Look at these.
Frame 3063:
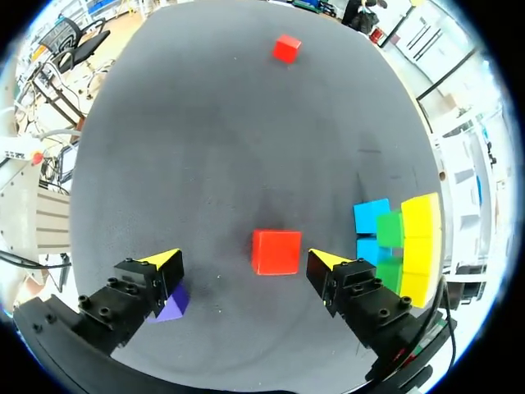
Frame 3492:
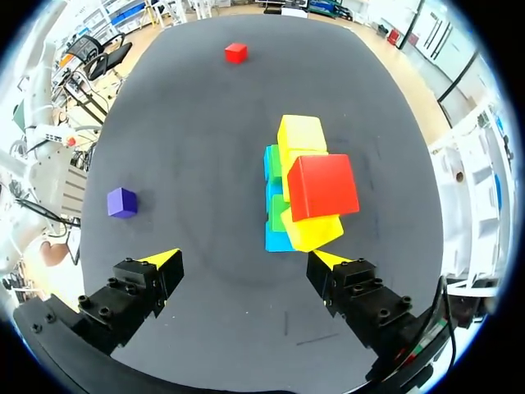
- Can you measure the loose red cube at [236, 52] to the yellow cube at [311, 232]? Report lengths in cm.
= 31
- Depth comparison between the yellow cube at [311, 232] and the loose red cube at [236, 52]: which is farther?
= loose red cube
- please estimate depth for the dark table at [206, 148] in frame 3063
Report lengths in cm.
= 15
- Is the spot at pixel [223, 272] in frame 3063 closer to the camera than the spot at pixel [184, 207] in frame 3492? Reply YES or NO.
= YES
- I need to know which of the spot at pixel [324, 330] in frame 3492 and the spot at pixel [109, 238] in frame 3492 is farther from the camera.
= spot at pixel [109, 238] in frame 3492
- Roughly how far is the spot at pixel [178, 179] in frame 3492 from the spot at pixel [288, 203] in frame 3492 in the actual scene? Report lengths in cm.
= 14
